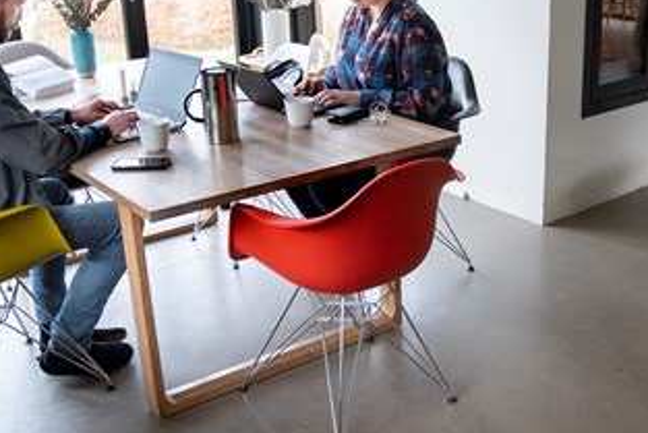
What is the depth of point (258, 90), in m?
3.034
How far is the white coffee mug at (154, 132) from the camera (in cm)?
252.5
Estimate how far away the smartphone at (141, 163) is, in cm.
247.1
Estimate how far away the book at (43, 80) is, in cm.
334.7
